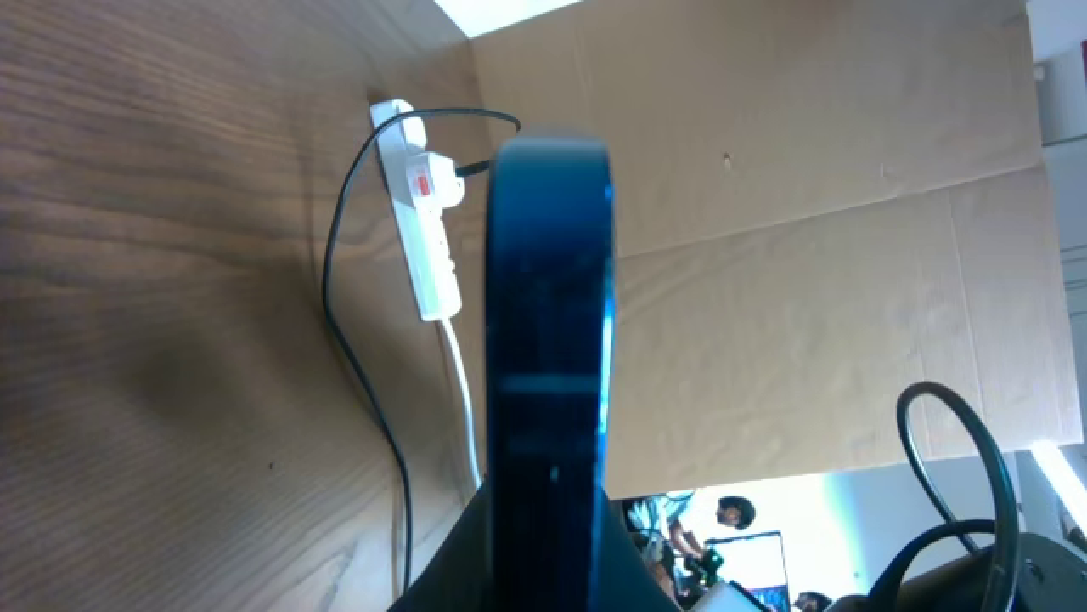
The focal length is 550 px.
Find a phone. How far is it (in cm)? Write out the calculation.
Position in the image: (547, 323)
Opposite edges: (486, 374), (608, 374)
Size in the image = 608 − 486 = 122 px
Real size ≈ 1.2 cm
Distance = focal length × real size ÷ size in the image = 550 × 1.2 ÷ 122 = 5.4 cm
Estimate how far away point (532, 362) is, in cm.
5.5
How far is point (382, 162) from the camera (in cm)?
50.8
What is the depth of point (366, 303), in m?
0.44
